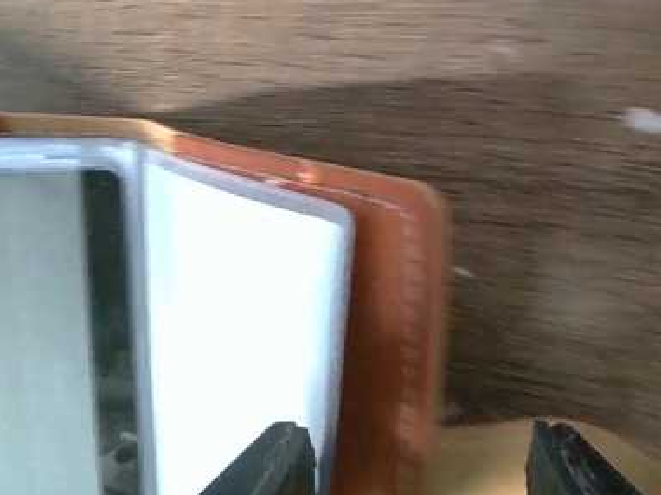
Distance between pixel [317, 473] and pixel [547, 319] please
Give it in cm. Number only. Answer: 4
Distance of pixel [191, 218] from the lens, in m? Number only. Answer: 0.12
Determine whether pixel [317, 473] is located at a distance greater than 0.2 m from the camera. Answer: No.
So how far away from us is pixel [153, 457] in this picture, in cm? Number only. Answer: 14
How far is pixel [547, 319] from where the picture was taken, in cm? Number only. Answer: 11
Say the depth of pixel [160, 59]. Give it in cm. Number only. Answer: 13
